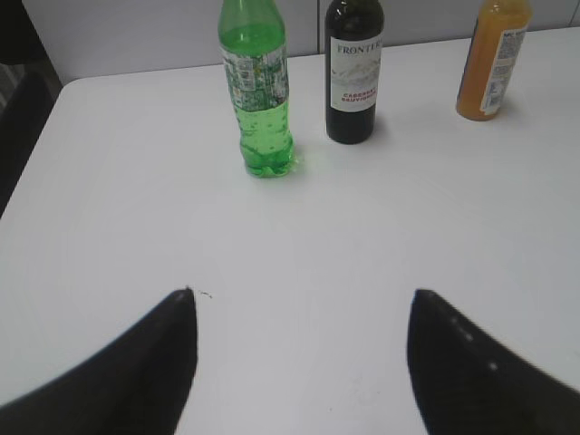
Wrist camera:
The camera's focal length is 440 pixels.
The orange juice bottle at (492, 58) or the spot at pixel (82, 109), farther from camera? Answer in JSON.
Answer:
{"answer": "spot at pixel (82, 109)"}
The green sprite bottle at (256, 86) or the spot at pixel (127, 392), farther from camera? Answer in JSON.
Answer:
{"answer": "green sprite bottle at (256, 86)"}
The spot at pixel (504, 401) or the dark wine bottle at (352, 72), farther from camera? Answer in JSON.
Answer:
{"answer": "dark wine bottle at (352, 72)"}
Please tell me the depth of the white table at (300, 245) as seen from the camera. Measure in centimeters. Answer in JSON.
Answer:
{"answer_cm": 44.3}
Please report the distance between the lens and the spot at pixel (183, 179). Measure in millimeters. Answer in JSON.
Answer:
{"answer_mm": 515}
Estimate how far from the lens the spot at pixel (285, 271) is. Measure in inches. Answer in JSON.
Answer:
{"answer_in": 16.6}
